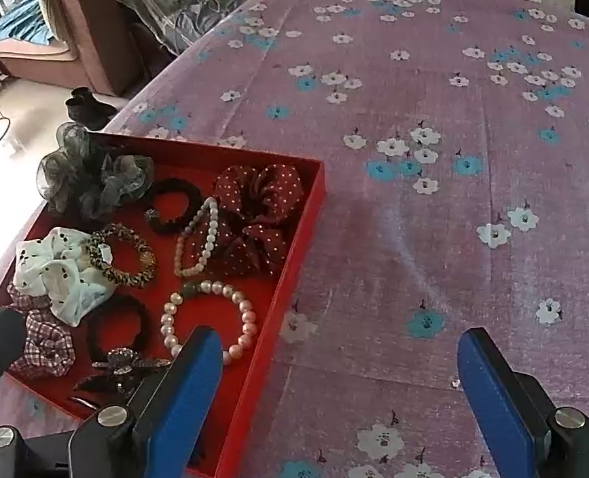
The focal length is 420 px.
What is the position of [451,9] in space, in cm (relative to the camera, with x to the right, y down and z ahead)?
(21.7, -32.7, 49.9)

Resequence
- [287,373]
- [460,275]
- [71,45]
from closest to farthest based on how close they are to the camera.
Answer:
[287,373] → [460,275] → [71,45]

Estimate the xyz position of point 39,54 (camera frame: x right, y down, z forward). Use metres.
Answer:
(-1.377, -0.938, 1.746)

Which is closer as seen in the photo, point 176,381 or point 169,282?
point 176,381

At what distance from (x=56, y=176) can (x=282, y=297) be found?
0.218m

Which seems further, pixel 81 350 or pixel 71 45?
pixel 71 45

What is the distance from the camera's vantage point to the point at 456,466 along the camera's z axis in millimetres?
209

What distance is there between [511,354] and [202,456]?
208mm

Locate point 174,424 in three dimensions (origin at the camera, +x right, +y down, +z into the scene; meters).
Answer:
(-0.027, 0.041, 0.084)

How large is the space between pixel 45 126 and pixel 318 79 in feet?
6.578

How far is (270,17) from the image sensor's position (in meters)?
0.529

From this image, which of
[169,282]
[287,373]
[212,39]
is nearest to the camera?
[287,373]

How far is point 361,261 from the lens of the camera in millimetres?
299

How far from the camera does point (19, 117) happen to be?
6.555 feet

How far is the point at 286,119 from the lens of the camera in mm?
398

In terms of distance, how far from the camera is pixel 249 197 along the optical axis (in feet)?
1.025

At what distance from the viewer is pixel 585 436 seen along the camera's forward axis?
0.061m

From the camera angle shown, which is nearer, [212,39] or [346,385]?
[346,385]

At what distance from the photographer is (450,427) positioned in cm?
22.3

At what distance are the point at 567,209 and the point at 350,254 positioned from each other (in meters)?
0.190

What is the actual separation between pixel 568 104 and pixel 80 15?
5.848 ft

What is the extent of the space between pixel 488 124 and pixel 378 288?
20.7 centimetres

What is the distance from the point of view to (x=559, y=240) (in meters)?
0.282
